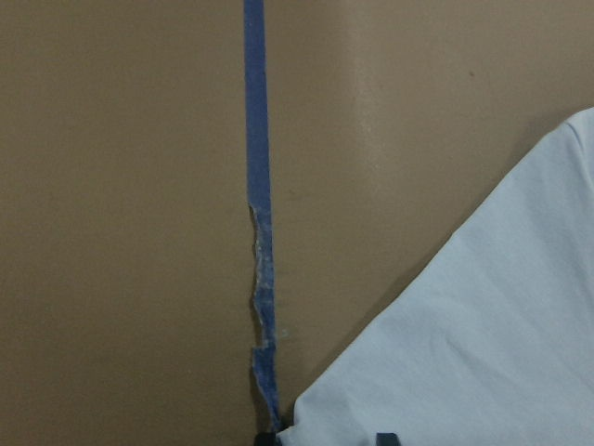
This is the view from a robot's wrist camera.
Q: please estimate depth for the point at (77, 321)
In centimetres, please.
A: 15.3 cm
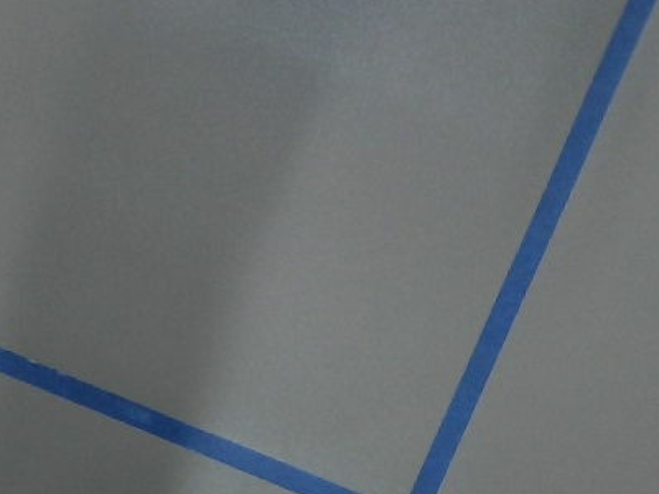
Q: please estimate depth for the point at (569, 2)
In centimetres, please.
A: 31.3 cm
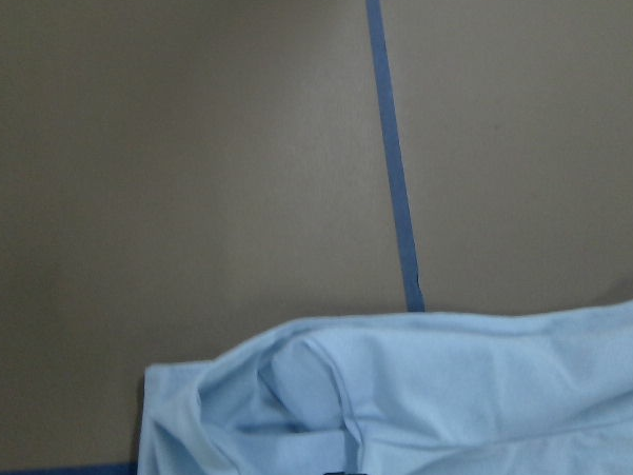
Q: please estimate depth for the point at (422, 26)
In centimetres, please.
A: 32.6 cm
